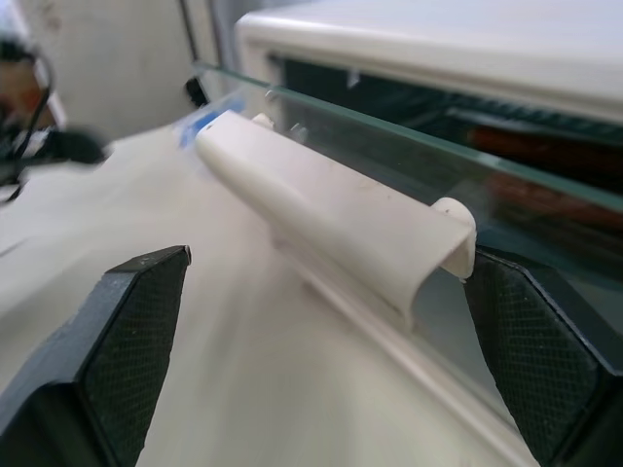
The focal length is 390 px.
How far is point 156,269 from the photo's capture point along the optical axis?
0.080 metres

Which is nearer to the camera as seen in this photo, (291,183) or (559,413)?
(559,413)

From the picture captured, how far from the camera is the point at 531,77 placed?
10.5 cm

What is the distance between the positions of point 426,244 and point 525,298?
22 millimetres

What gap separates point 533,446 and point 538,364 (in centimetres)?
1.5

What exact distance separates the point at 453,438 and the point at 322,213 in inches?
6.59

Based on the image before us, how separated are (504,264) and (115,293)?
0.075m

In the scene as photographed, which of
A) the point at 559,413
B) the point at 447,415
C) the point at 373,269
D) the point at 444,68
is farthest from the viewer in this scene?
the point at 447,415

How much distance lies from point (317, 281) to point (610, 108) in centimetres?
22.6

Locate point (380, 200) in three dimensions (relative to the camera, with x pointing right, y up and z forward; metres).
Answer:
(0.019, 0.008, 0.097)

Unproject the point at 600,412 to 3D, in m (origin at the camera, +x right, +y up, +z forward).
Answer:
(0.043, -0.026, 0.056)

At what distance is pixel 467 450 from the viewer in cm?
19.5

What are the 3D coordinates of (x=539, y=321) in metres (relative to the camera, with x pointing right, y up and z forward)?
(0.041, -0.016, 0.067)

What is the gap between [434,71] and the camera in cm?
13.0

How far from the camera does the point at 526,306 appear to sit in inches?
2.76

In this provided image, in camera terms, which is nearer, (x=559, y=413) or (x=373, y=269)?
(x=559, y=413)

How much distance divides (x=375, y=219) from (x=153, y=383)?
0.198ft

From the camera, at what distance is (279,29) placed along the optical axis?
0.631 ft

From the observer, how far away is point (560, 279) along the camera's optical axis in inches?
2.76

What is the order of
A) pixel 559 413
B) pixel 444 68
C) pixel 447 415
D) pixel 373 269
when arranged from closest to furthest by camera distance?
pixel 559 413
pixel 373 269
pixel 444 68
pixel 447 415

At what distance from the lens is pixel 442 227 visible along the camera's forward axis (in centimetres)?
8.5

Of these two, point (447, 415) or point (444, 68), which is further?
point (447, 415)

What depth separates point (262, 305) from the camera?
0.975 ft
